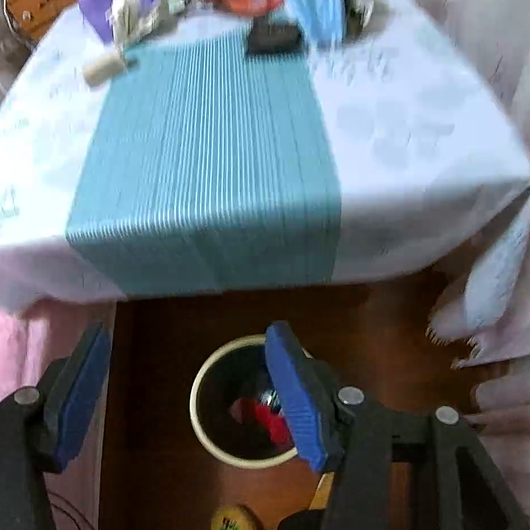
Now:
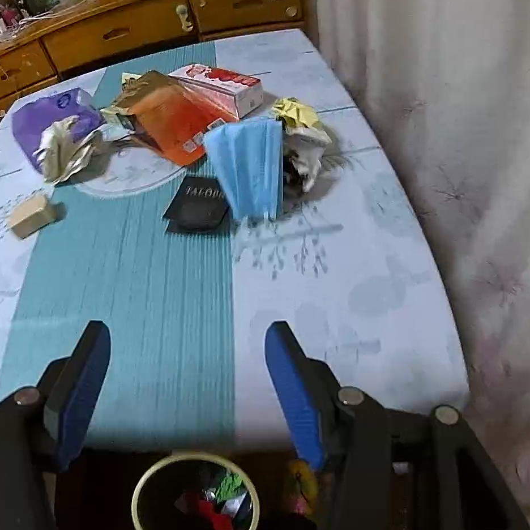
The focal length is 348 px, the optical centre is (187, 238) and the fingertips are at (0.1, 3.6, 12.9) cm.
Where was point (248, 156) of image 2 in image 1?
out of view
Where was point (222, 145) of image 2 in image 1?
out of view
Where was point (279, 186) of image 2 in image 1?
[342, 15]
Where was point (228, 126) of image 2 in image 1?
out of view
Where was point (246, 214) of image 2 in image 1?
[316, 37]
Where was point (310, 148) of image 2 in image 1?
out of view
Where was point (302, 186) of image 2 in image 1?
[361, 21]
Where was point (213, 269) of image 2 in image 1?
[293, 78]
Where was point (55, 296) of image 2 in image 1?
[134, 123]
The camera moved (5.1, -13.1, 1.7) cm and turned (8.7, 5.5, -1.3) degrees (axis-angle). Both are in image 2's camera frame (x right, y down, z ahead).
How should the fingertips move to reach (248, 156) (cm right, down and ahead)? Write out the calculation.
Match in image 1: out of view, so can't triangulate
Depth ≈ 29.3 cm
Right of the camera ≈ 5.2 cm
Down from the camera ≈ -7.1 cm
Offset = (right, down, depth) - fingertips = (5.2, -7.1, 29.3) - (0.1, 3.6, 12.9) = (5.1, -10.7, 16.4) cm
Would closing now pinch that exact spot? no
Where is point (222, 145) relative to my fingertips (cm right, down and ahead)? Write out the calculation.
Match in image 1: out of view, so can't triangulate
Depth ≈ 29.1 cm
Right of the camera ≈ 3.0 cm
Down from the camera ≈ -8.0 cm
Offset = (right, down, depth) - fingertips = (3.0, -8.0, 29.1) - (0.1, 3.6, 12.9) = (2.9, -11.6, 16.2) cm
Would closing now pinch that exact spot? no
